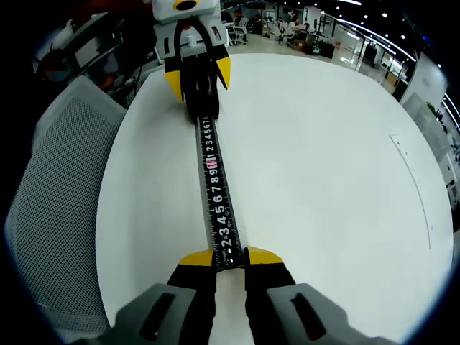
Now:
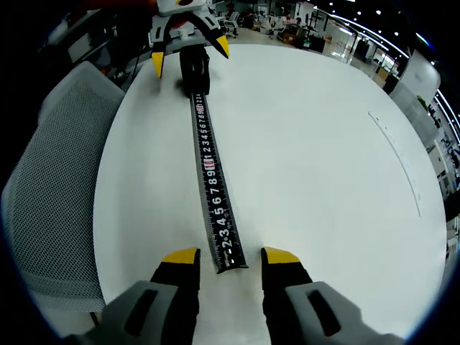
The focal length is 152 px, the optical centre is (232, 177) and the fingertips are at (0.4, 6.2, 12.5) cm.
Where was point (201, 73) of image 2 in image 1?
[208, 93]
